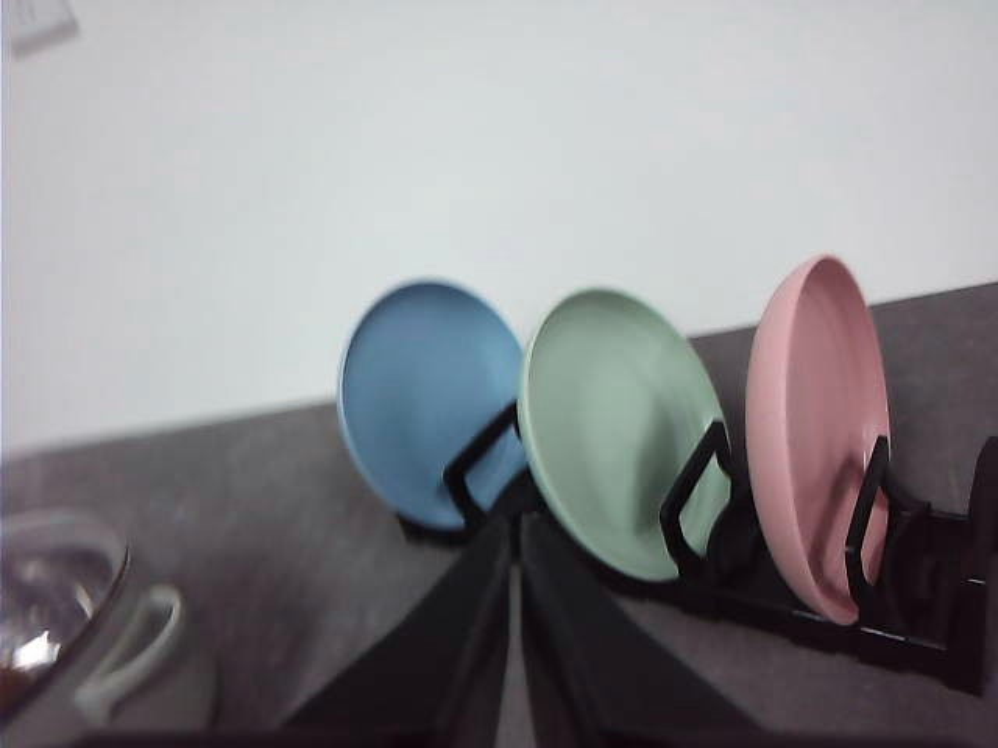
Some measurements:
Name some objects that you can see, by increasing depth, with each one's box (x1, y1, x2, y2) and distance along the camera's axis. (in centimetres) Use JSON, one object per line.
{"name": "pink plate", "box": [745, 257, 889, 625], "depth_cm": 42.7}
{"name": "shiny metal bowl", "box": [0, 510, 126, 715], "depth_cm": 48.6}
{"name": "green plate", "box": [518, 290, 730, 581], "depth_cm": 49.7}
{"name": "blue plate", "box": [338, 282, 526, 530], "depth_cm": 57.8}

